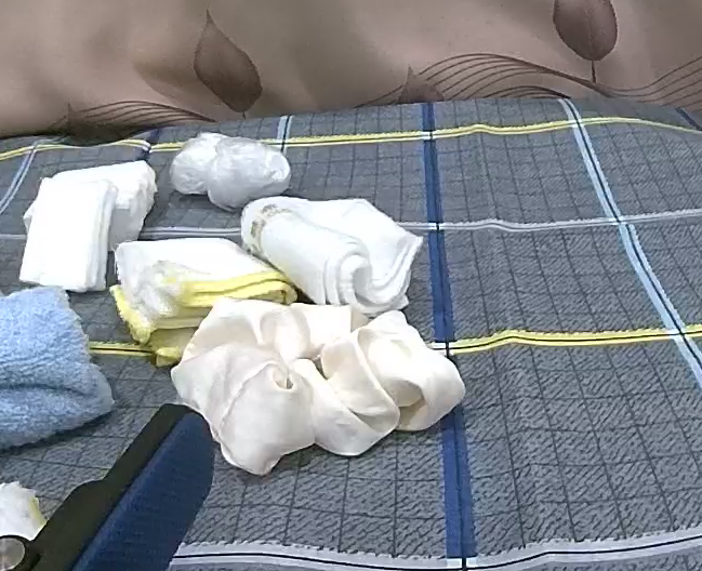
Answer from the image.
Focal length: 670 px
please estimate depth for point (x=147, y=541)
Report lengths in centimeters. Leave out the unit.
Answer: 8.7
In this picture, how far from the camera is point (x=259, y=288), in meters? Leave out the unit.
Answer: 0.286
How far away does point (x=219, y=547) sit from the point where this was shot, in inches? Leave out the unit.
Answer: 7.7
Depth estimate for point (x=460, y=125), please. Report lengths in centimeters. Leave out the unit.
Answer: 45.9
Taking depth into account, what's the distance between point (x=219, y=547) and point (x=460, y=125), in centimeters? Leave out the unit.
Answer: 34.9
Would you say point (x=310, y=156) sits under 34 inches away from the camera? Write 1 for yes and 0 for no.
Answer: 1
